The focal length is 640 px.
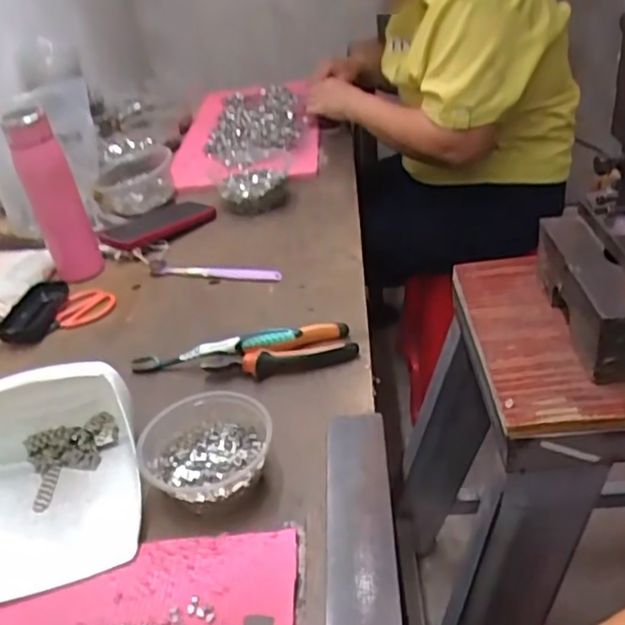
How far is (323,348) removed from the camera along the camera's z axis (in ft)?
2.108

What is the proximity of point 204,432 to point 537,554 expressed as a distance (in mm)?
386

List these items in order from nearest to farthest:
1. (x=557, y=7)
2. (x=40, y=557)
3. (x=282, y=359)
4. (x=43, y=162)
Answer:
(x=40, y=557) → (x=282, y=359) → (x=43, y=162) → (x=557, y=7)

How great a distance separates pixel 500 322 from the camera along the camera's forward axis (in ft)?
2.376

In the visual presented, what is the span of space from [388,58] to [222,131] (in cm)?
36.7

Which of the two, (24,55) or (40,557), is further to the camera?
(24,55)

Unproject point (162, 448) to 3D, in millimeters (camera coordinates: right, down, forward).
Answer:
(-126, 115, 538)

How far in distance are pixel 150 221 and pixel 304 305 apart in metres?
0.408

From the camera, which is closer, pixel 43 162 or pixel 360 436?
pixel 360 436

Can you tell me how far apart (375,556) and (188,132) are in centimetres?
108.7

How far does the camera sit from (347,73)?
4.214 ft

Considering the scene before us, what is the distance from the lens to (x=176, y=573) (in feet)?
1.490

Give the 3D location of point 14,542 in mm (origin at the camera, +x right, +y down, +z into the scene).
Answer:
(-232, 179, 497)

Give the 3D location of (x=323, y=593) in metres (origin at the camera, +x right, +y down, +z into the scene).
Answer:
(0.007, 0.191, 0.434)

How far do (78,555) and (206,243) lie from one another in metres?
0.492

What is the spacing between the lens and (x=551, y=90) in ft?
3.611

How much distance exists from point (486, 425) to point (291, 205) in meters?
0.444

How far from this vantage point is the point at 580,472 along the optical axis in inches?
24.35

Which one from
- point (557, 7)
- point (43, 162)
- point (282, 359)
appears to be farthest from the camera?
point (557, 7)

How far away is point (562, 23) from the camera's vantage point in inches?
43.84

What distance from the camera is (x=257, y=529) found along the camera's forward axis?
1.586 feet

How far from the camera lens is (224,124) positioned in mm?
1269

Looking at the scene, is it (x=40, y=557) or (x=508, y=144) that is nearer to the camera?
(x=40, y=557)
